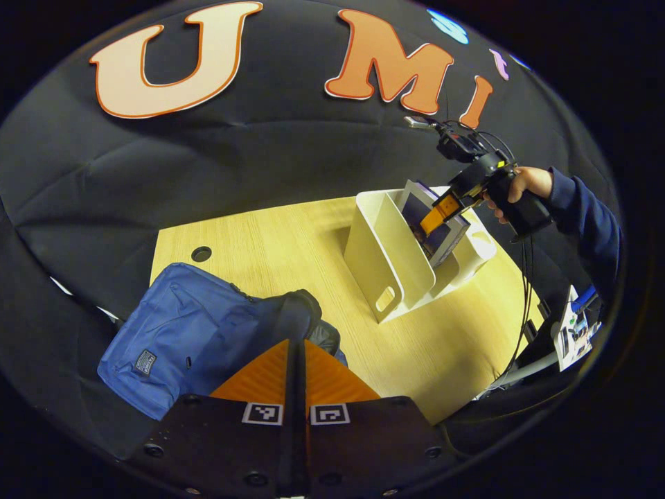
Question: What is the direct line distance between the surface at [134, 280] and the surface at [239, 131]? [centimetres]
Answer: I get 64.6 centimetres.

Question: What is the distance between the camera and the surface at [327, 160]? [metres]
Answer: 0.557 metres.

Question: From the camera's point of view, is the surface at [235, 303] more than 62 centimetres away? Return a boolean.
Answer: false

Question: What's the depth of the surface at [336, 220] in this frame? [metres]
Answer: Looks like 0.671 metres.

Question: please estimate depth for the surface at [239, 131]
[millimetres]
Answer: Its depth is about 381 millimetres.

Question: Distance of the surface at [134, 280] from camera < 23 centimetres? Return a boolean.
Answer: false

